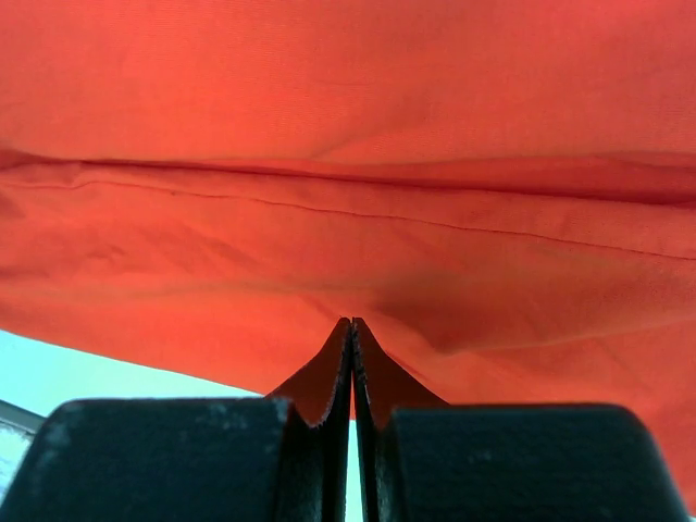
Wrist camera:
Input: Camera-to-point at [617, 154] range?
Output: About 110 mm.
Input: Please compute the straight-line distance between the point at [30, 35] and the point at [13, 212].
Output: About 80 mm.
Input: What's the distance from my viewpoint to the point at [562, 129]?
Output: About 110 mm.
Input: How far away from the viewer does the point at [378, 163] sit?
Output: About 129 mm.
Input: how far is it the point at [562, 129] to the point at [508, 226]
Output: About 30 mm.
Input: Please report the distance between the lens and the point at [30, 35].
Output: About 139 mm.
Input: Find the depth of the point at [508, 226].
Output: About 126 mm.
